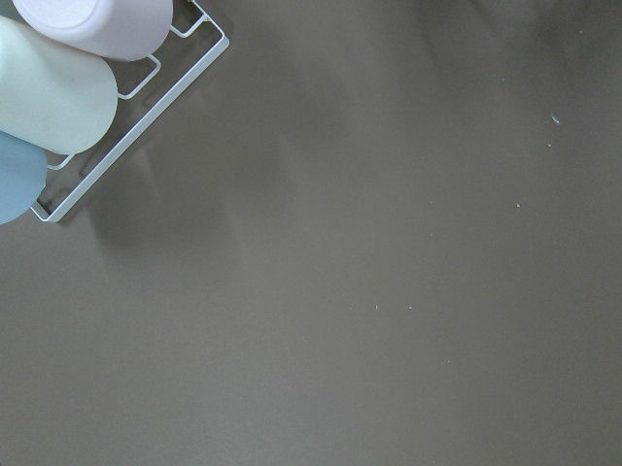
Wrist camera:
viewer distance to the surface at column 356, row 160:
37.1 centimeters
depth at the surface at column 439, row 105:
36.2 centimeters
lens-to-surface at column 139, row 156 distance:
39.8 centimeters
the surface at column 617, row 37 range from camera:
34.4 centimeters
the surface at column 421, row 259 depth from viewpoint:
36.0 centimeters
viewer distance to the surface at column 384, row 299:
36.5 centimeters
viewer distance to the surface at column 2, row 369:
41.3 centimeters
